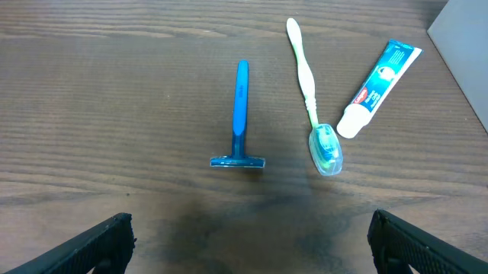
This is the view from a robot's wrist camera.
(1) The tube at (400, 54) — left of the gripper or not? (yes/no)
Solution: no
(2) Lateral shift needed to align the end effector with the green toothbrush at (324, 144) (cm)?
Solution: 5.9 centimeters to the right
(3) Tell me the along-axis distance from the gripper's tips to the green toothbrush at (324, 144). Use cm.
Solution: 9.3 centimeters
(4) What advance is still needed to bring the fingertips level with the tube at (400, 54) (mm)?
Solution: 181 millimeters
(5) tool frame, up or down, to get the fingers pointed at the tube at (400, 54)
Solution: up
